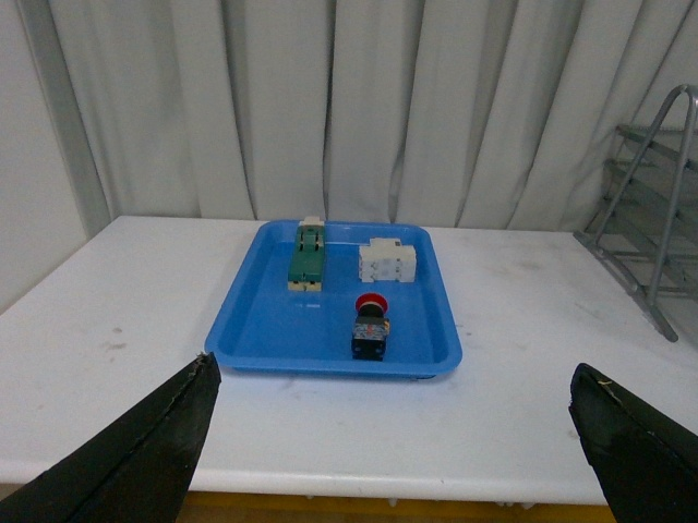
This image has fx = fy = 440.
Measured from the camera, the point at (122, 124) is 66 centimetres away.
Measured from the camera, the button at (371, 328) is 46 centimetres away.
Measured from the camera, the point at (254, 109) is 63 centimetres away.
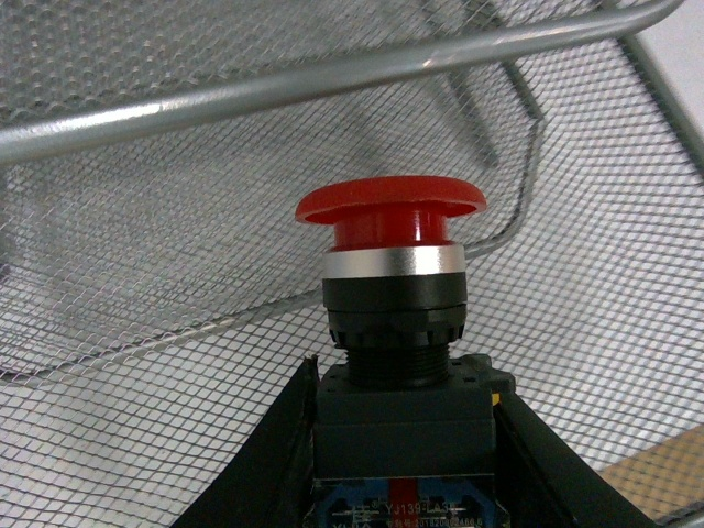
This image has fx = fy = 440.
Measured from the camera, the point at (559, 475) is 7 centimetres away.
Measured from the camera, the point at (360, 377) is 8 centimetres away.
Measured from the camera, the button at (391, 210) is 8 centimetres away.
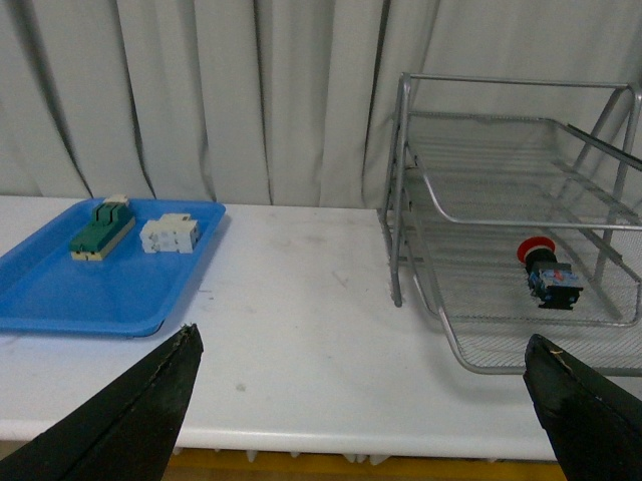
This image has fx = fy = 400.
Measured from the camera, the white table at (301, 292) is 54 centimetres away.
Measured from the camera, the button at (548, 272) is 38 centimetres away.
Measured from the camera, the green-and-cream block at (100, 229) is 61 centimetres away.
